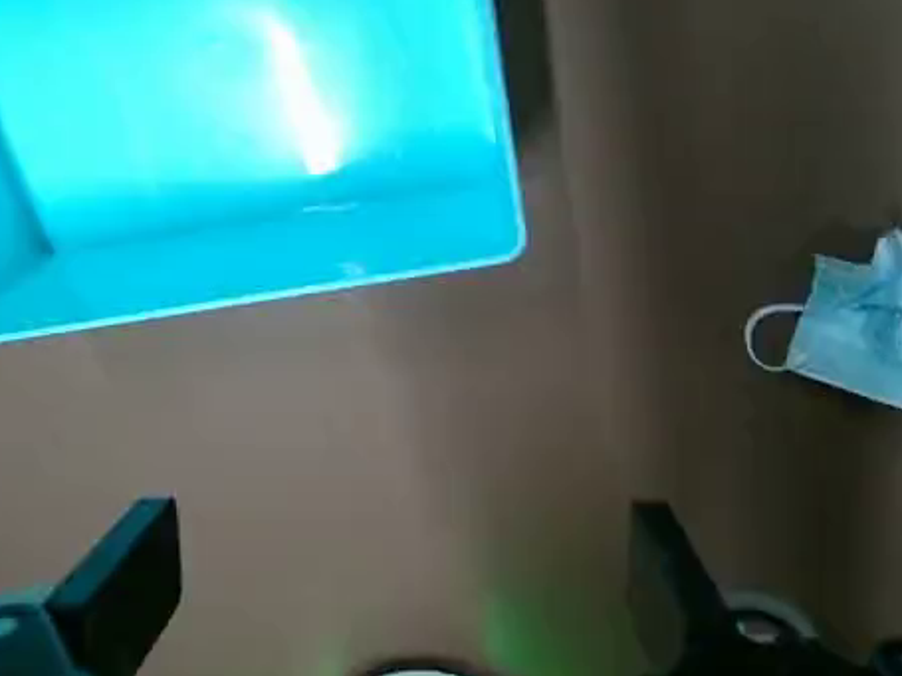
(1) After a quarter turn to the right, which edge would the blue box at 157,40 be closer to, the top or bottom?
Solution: Top
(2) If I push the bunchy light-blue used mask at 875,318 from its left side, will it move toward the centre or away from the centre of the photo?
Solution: Away from the centre
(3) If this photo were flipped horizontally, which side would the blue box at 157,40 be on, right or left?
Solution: Right
